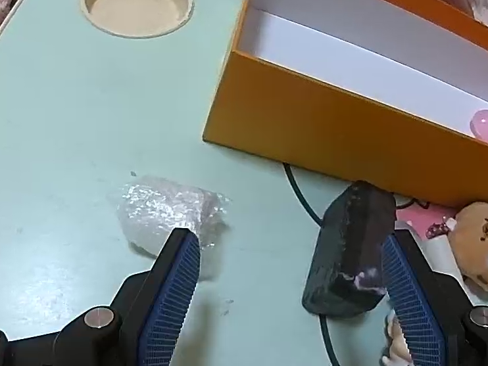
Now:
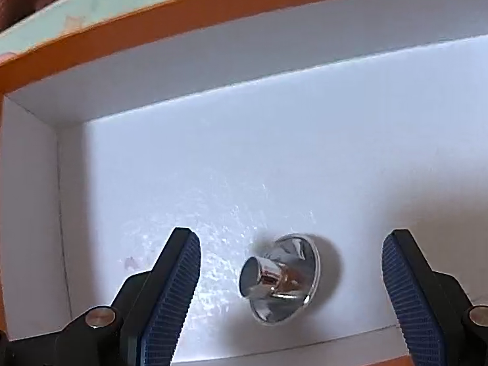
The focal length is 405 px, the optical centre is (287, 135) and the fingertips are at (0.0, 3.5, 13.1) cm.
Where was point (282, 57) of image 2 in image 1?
[382, 43]
